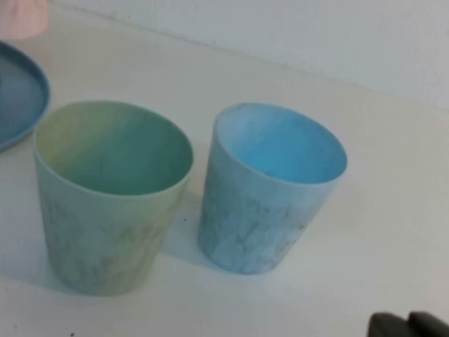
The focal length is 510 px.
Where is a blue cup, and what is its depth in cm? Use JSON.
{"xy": [274, 198], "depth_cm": 26.6}
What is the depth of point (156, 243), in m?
0.268
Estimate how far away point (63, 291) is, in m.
0.285
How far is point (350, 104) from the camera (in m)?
0.536
